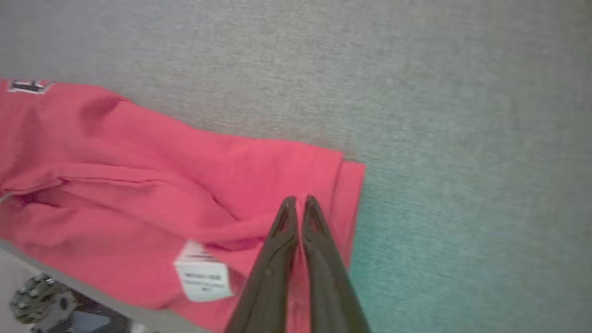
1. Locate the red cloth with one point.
(162,185)
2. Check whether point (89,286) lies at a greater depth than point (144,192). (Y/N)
Y
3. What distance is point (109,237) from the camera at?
Point (109,237) appears at a camera distance of 146 mm.
